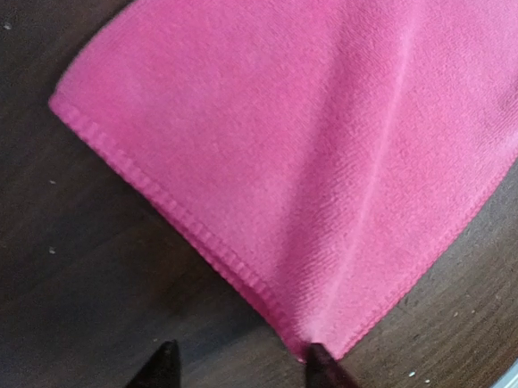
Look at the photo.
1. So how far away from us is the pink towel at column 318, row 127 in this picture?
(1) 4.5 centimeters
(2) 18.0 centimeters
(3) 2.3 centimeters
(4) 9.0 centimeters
4
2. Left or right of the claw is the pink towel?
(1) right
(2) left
1
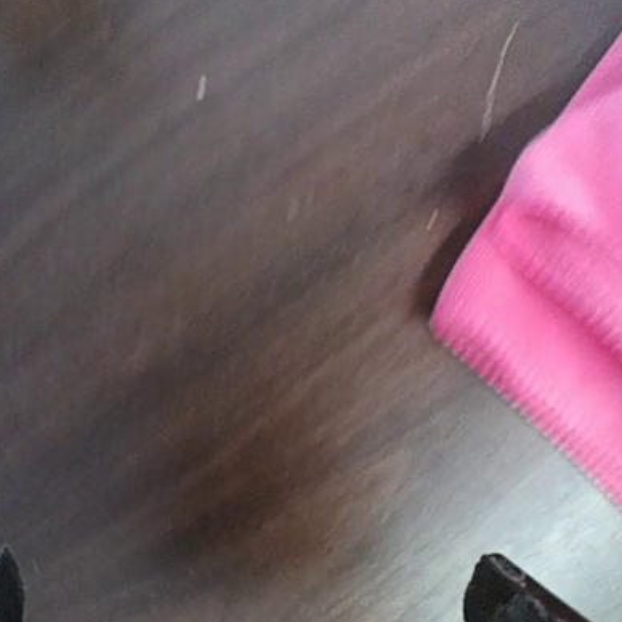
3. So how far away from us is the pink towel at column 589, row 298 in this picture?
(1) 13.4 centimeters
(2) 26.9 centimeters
1
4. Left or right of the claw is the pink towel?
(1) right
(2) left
1
